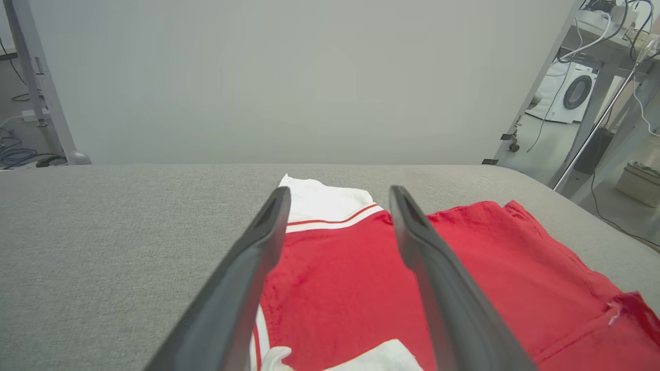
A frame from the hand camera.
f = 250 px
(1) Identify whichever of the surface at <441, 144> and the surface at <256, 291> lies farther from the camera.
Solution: Of the surface at <441, 144> and the surface at <256, 291>, the more distant from the viewpoint is the surface at <441, 144>.
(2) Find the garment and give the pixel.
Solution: <350, 273>
